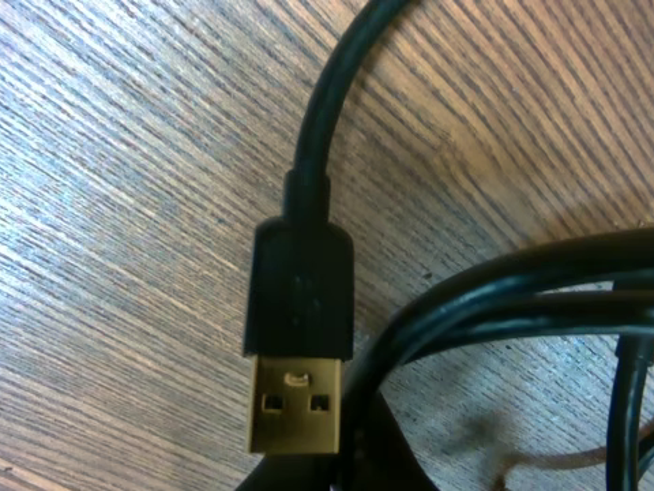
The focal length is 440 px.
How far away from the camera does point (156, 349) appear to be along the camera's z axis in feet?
0.34

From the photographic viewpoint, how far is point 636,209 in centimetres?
10.5

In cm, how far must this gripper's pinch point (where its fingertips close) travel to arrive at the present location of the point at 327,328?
2.9

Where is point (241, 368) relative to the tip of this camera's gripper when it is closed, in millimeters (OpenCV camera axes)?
(-24, -4, 14)

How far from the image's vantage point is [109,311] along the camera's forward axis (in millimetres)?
100

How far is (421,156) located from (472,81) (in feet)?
0.06

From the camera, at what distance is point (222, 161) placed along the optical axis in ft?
0.30

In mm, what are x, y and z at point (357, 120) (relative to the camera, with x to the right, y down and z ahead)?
(6, -25, 90)

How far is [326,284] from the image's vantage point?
0.08m

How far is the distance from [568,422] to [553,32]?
108mm

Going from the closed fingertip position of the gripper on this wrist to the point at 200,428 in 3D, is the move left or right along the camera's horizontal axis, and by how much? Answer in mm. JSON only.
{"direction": "left", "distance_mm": 35}

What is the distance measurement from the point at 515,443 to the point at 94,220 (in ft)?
0.42

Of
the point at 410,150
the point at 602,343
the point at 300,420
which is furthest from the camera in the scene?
the point at 602,343

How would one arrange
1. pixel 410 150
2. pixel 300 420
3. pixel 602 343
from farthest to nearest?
1. pixel 602 343
2. pixel 410 150
3. pixel 300 420

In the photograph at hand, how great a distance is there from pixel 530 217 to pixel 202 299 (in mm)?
79

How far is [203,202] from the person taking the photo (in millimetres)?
93

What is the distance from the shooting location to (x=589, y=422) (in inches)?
5.08

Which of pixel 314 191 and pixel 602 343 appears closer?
pixel 314 191

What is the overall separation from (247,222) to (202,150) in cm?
1.7

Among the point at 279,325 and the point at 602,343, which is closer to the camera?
the point at 279,325

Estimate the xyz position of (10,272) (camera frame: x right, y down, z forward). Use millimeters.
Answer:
(-66, 6, 94)

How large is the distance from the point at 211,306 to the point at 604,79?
10.0 centimetres

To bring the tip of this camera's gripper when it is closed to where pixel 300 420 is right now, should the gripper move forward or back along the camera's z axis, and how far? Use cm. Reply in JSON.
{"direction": "back", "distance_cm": 2.7}

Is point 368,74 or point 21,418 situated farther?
point 21,418

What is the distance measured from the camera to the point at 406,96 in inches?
3.53

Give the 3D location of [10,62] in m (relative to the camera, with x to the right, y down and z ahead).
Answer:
(-0.056, -0.033, 0.080)

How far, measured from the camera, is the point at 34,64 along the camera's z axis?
81 mm
